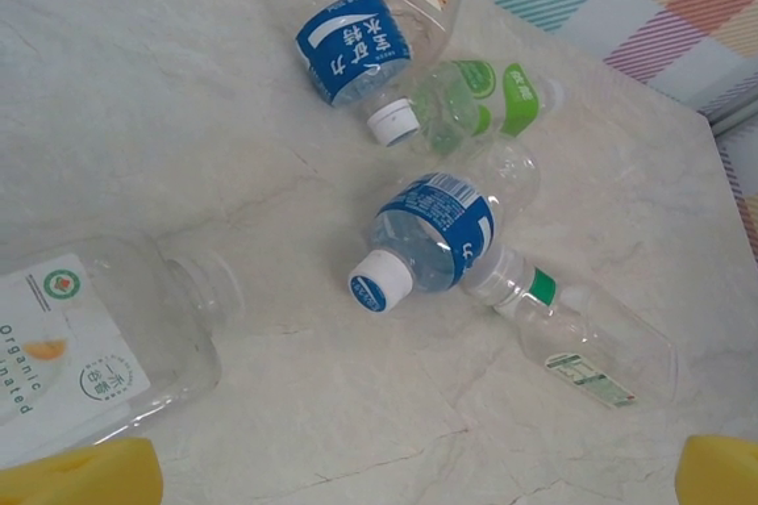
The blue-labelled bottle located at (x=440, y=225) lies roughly 0.203m from the fingertips.
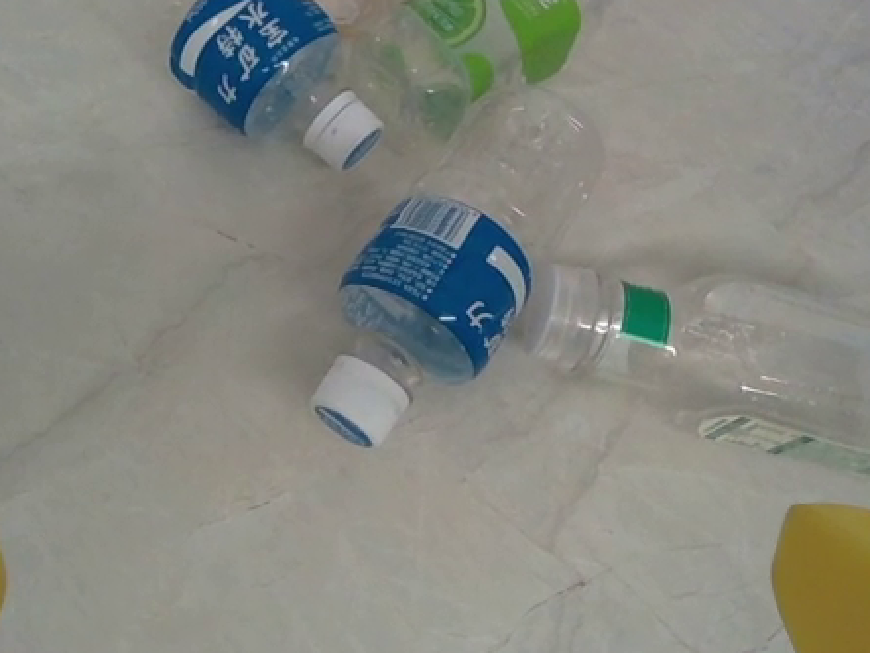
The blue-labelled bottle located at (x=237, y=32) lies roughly 0.263m from the fingertips.
